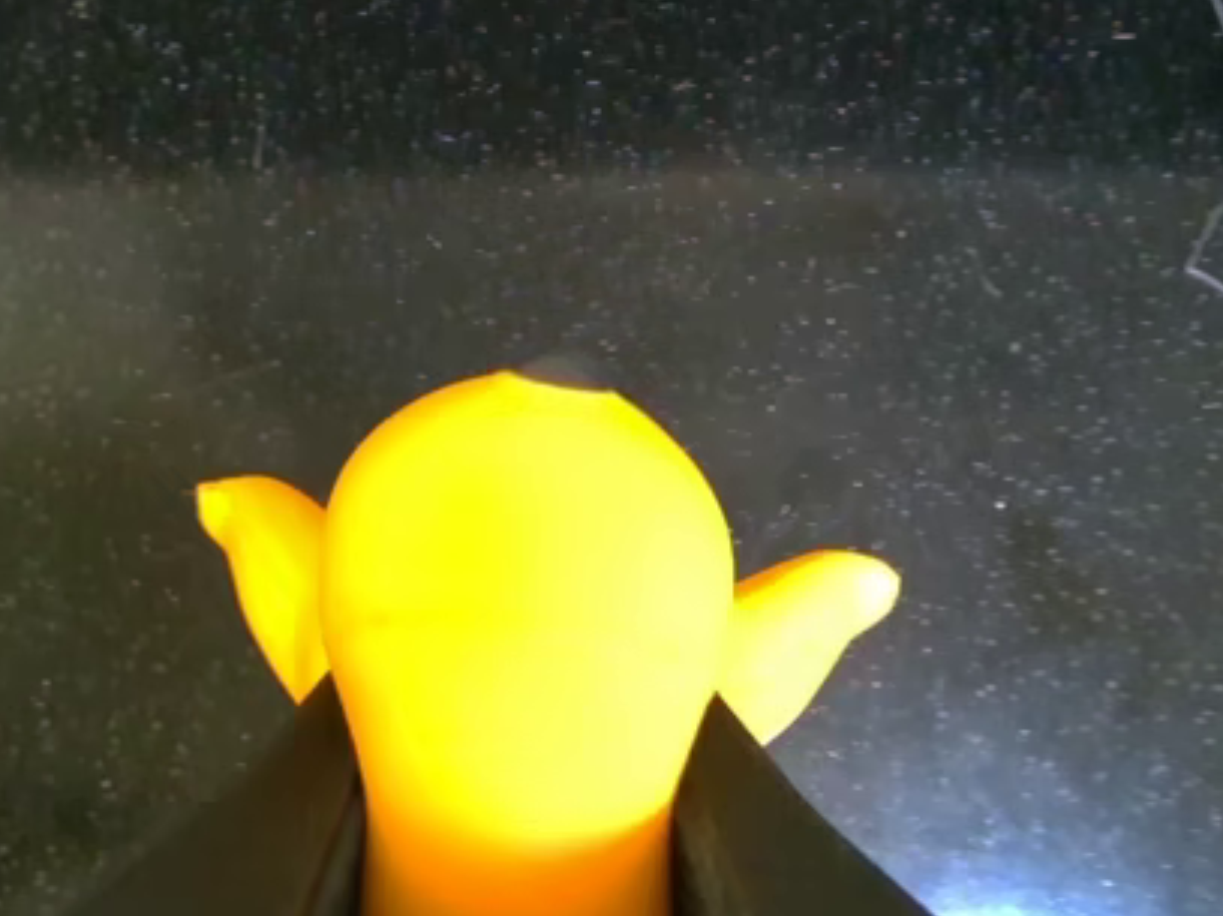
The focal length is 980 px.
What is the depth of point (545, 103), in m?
0.237
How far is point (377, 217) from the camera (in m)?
0.232
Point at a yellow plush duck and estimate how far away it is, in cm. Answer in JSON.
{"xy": [524, 617], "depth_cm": 7.5}
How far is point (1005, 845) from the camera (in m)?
0.182
